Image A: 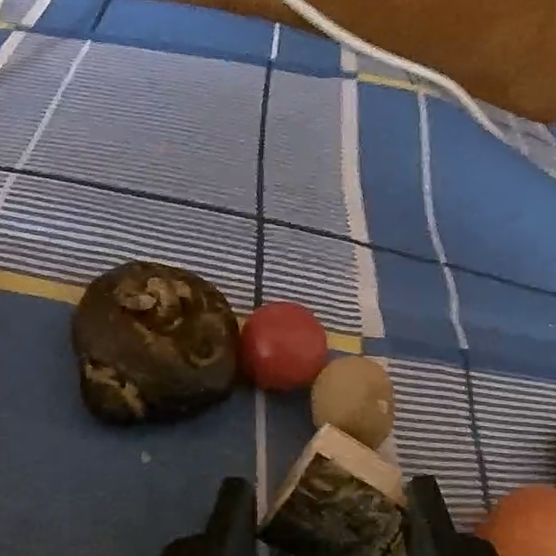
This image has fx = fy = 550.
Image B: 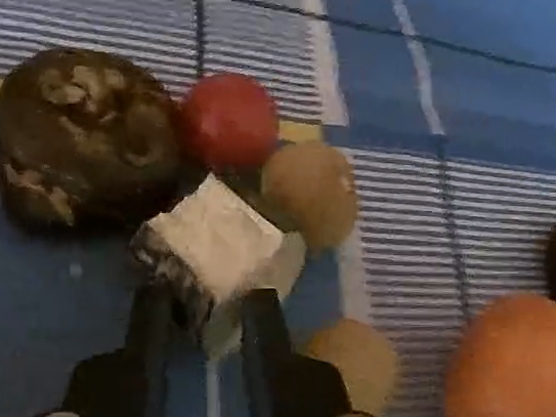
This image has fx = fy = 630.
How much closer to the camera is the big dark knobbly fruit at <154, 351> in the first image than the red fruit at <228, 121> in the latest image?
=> 0.9 inches
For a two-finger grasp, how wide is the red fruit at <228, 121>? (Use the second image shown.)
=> 1.0 inches
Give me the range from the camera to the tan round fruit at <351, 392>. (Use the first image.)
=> 5.8 inches
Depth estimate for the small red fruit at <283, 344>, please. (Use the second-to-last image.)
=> 5.9 inches
